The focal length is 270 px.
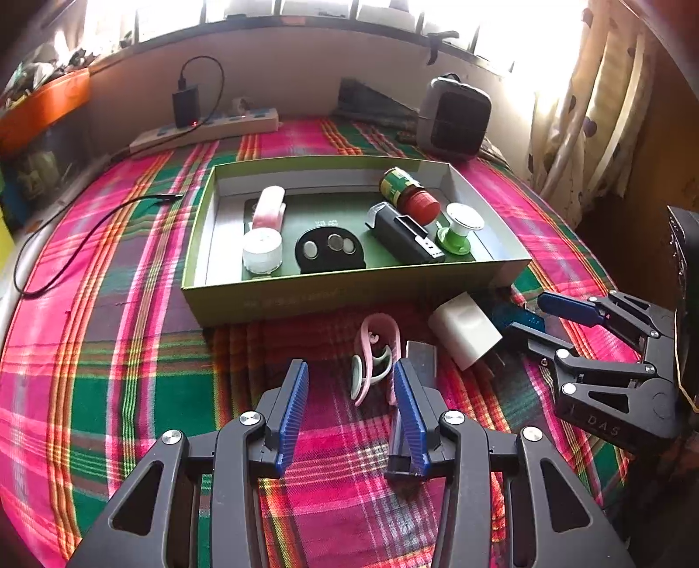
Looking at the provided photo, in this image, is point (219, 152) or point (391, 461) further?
point (219, 152)

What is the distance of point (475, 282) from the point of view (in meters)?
0.179

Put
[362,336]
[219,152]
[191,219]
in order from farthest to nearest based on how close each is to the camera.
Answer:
[219,152], [191,219], [362,336]

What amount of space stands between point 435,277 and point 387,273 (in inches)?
1.40

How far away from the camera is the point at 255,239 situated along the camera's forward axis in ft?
0.536

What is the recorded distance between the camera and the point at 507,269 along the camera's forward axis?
0.177 meters

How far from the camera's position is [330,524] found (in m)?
0.090

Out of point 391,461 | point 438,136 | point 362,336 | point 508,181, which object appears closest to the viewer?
point 391,461

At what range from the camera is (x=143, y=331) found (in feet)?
0.438

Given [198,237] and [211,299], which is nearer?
[211,299]

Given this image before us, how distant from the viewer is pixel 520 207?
315mm

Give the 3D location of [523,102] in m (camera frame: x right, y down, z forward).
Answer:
(0.461, -0.516, 0.458)

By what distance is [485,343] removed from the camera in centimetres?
14.1

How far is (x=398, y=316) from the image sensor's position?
16.8 cm

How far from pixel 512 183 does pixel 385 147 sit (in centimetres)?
23.1

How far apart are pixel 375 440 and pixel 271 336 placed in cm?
8.0

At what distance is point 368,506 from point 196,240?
176mm

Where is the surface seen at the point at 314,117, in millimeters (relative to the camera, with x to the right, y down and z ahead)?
(-65, -341, 428)

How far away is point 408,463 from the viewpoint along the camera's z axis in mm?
105

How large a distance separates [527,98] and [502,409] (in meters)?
0.777

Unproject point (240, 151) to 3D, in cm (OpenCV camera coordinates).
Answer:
(-14.0, -18.8, 29.2)

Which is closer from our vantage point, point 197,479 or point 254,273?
point 197,479

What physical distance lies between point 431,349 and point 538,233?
0.262 metres
